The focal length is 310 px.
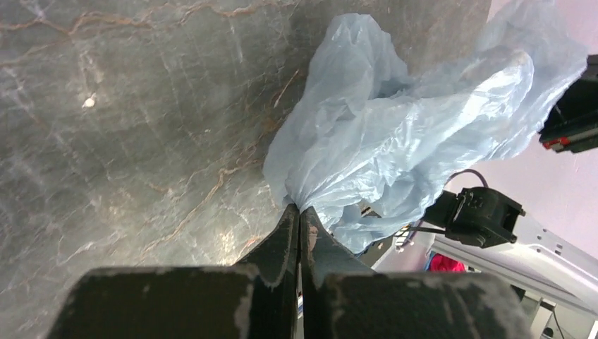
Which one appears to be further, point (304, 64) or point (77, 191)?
point (304, 64)

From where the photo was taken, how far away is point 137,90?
13.5 cm

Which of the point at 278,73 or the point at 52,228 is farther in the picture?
the point at 278,73

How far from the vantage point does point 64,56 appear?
112 mm

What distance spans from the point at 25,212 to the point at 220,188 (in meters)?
0.092

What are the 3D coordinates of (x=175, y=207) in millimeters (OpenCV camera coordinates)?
(-71, 21, 168)

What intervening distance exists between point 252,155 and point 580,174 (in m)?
0.728

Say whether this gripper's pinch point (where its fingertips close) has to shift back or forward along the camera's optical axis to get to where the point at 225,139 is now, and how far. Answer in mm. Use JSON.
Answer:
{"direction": "forward", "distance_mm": 33}

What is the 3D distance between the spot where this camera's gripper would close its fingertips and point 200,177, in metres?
0.065

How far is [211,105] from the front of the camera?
167 millimetres

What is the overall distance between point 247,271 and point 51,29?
12.6 centimetres

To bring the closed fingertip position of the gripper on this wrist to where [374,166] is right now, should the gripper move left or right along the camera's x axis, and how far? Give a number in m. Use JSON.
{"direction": "right", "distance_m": 0.039}

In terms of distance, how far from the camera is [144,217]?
155mm

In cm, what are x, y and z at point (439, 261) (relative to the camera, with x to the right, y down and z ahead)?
(38.1, 25.5, 85.0)

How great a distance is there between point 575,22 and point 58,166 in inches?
31.38

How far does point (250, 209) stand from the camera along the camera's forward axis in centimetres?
21.7

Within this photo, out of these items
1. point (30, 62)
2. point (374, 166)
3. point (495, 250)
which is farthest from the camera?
point (495, 250)

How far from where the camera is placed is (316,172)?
14.3cm

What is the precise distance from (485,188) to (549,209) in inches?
13.30

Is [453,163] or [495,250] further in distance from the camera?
[495,250]

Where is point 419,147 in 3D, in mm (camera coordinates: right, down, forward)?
(62, -12, 161)

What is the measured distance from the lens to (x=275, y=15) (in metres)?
0.184

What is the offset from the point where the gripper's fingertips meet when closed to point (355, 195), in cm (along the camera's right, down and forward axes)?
(3.0, -0.5, 1.3)

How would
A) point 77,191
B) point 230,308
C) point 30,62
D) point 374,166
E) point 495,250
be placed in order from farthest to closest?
point 495,250, point 374,166, point 77,191, point 30,62, point 230,308

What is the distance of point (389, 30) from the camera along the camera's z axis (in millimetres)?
301

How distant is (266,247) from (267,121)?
0.419ft

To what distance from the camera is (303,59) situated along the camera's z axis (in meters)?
0.215
